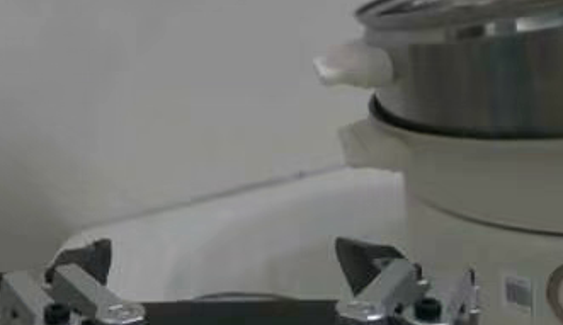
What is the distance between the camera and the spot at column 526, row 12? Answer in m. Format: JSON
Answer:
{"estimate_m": 0.277}
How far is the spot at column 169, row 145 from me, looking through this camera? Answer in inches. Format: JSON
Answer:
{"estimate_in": 29.2}
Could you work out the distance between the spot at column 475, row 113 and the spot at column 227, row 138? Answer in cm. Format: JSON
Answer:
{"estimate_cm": 46.0}
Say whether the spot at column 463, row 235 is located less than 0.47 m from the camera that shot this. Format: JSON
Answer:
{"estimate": true}
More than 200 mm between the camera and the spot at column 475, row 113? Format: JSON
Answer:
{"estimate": true}
